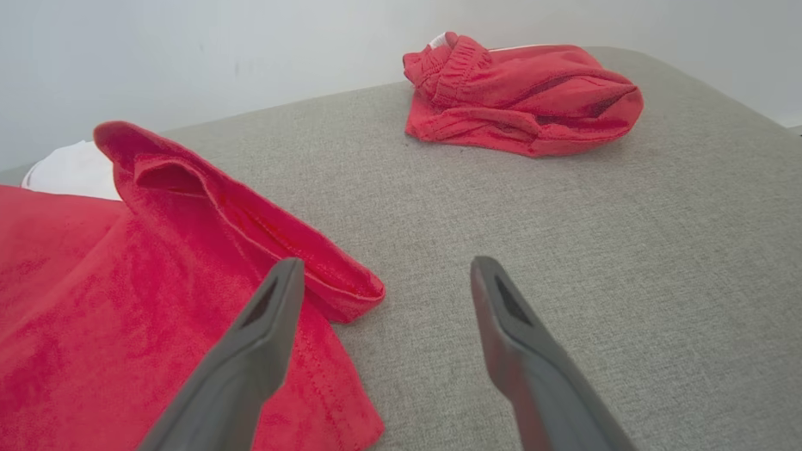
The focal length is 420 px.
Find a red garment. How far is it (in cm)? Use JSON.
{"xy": [529, 100], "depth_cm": 26.1}
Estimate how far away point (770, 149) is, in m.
0.253
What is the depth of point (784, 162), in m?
0.242
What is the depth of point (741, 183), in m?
0.231
